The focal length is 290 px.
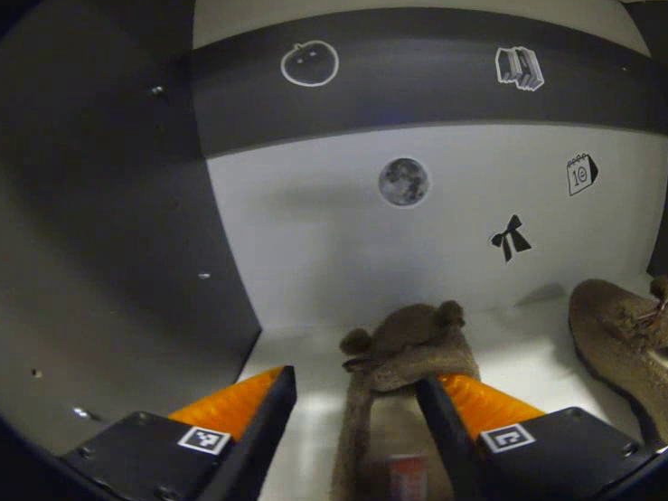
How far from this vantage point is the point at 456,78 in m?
0.169

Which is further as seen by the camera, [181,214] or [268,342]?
[268,342]

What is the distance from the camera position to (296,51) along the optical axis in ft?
0.574

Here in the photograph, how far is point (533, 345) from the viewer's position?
0.685ft

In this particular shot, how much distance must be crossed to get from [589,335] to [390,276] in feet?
0.621

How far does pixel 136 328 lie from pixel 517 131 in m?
0.313

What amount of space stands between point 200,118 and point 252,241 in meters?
0.137

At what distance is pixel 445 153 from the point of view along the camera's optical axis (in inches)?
7.88

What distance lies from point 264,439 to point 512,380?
0.202 m

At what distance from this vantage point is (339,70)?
18.0 centimetres

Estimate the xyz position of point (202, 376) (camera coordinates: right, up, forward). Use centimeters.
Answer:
(-10.3, -11.2, 18.8)

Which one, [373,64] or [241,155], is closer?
[373,64]

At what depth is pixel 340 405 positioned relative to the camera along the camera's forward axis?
7.96 inches

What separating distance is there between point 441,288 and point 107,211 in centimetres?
27.3

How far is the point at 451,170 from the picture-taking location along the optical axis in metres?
0.206

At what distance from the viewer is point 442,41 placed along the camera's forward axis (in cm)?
15.5

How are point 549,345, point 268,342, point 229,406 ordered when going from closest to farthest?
point 229,406
point 549,345
point 268,342

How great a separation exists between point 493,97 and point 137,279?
0.291m

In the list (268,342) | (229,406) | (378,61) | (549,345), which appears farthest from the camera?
(268,342)

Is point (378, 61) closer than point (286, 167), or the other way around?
point (378, 61)

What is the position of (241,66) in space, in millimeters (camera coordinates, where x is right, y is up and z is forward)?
(-81, 170, 185)

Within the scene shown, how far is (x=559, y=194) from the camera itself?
197mm

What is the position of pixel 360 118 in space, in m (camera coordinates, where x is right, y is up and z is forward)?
(0.019, 0.113, 0.197)
